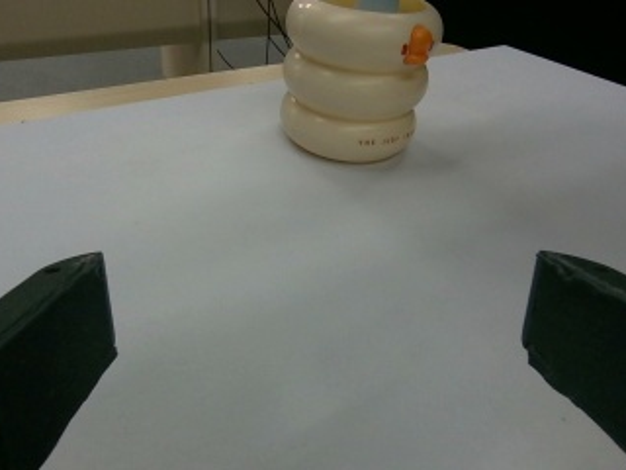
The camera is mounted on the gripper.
**Question:** How far apart, point to point, are the surface at (155,396) and the surface at (36,235)?
**Answer:** around 12.4 cm

**Question:** Tell me the distance from the camera to the surface at (118,183).
**Answer:** around 26.8 cm

**Question:** If I drew a straight line from the surface at (26,57) to the holder seen at (355,83), how long would it be?
**Answer:** around 149.2 cm

**Question:** Which of the holder seen at (355,83) and the surface at (36,235) is at the front, depth-wise?
**Answer:** the surface at (36,235)

**Question:** Is the surface at (155,396) more distant from the camera than 10 cm?
**Answer:** yes

**Question:** So how far away from us is the surface at (26,57) in this picture?
**Answer:** around 130.9 cm

**Question:** What's the straight distance from the surface at (384,351) over to the surface at (118,183)?
**Answer:** around 19.5 cm

**Question:** Going by depth from the camera, is the surface at (384,400) the nearer one relative to the surface at (499,328)?
**Answer:** yes

